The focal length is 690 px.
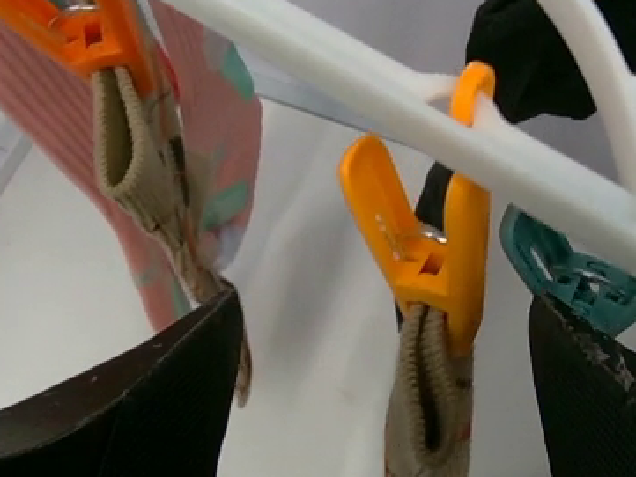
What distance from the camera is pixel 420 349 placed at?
16.0 centimetres

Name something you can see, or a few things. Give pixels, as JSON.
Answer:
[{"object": "black sock", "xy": [534, 62]}, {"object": "orange clip", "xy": [427, 247]}]

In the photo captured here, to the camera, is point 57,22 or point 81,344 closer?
point 57,22

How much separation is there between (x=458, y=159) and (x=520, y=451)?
0.486 m

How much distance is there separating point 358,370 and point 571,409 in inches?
18.47

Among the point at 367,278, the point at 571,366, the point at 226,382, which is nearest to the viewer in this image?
the point at 571,366

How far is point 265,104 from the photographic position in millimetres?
678

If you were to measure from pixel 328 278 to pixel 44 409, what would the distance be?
0.517 meters

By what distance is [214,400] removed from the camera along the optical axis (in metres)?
0.129

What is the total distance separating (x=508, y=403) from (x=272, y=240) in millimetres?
245

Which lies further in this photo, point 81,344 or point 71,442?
point 81,344

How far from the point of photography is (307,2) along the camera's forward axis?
0.586m

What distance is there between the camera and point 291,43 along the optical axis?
0.118 meters

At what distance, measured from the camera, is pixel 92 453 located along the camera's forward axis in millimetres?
80

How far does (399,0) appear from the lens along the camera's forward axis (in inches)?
21.36

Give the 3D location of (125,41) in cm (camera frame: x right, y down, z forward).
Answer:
(-4.7, -4.8, 17.3)

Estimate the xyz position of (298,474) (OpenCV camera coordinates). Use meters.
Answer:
(-0.013, 0.180, 0.539)

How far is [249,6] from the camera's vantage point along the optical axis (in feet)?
0.391
